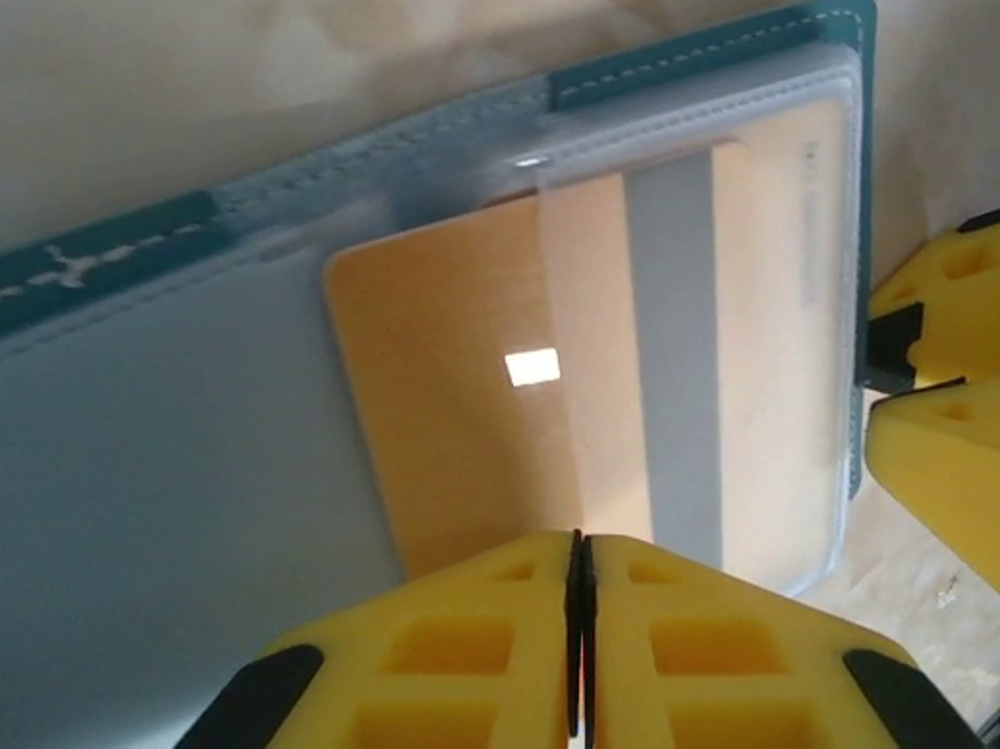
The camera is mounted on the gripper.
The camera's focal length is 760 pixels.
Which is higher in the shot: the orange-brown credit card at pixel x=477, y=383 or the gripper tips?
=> In the shot, the orange-brown credit card at pixel x=477, y=383 appears higher than the gripper tips.
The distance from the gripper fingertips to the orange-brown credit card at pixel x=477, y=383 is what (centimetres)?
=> The fingertips are 2.7 centimetres from the orange-brown credit card at pixel x=477, y=383.
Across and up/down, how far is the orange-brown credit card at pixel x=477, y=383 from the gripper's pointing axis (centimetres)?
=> To center the orange-brown credit card at pixel x=477, y=383 on the tool axis, the gripper moves 1.3 centimetres to the left and 2.3 centimetres up.
